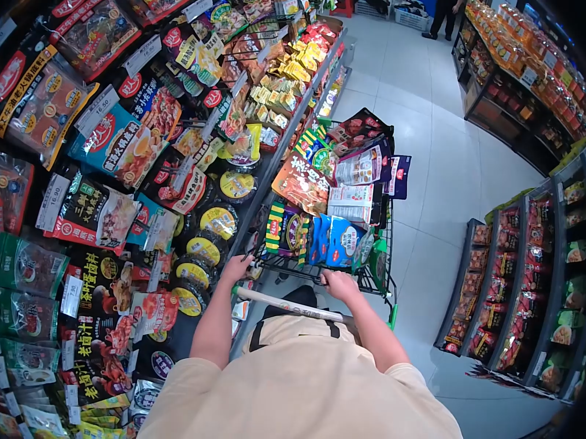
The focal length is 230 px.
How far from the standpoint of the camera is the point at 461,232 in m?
1.595

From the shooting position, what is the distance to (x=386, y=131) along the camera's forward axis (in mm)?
892

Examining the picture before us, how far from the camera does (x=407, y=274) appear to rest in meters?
1.475

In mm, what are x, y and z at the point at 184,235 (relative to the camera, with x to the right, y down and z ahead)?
(-487, 72, 933)

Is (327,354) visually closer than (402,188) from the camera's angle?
Yes

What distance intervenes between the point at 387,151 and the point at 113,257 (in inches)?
40.32

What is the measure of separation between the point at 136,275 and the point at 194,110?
65.4cm

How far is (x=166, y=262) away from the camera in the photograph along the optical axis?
2.581ft

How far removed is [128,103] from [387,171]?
2.869 ft

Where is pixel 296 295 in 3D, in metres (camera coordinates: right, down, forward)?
(0.018, 0.307, 0.870)

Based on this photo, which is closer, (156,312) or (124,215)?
(124,215)

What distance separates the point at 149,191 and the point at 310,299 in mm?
759

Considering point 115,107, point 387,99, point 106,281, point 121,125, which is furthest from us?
point 387,99

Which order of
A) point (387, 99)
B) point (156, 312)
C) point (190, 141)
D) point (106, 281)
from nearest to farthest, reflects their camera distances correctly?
1. point (106, 281)
2. point (156, 312)
3. point (190, 141)
4. point (387, 99)

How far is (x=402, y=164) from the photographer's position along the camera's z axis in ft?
2.528

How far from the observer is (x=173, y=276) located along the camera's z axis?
89.0 centimetres

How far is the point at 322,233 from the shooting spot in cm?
80.6

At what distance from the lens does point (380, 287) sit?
0.679 m

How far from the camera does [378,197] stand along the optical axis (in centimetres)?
78.3

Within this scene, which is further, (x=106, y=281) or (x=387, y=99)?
(x=387, y=99)

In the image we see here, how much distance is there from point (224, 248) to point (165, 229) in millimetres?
272

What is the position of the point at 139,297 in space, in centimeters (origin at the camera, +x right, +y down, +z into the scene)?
(-52.5, 27.0, 60.9)

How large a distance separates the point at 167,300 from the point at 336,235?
0.696 m
